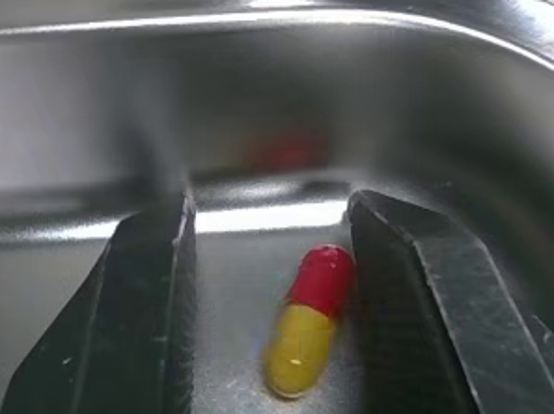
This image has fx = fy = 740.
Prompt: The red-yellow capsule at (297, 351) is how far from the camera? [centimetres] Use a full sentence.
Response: The z-distance from the camera to the red-yellow capsule at (297, 351) is 9.4 centimetres.

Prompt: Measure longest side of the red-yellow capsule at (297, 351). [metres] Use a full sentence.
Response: The longest measurement of the red-yellow capsule at (297, 351) is around 0.022 metres.

